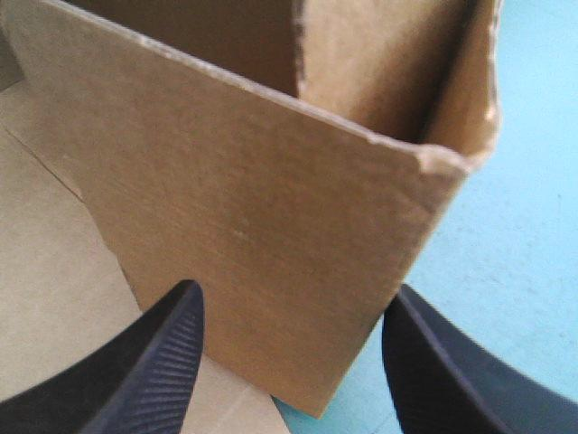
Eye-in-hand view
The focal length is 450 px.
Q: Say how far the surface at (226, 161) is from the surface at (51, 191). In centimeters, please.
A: Approx. 22.9 cm.
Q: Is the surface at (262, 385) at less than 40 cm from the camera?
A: Yes.
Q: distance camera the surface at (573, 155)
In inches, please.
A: Approx. 12.0 in.
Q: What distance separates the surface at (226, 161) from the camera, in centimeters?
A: Approx. 9.6 cm.
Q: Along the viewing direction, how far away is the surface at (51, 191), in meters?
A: Approx. 0.282 m.
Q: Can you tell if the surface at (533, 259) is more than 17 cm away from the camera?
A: Yes.
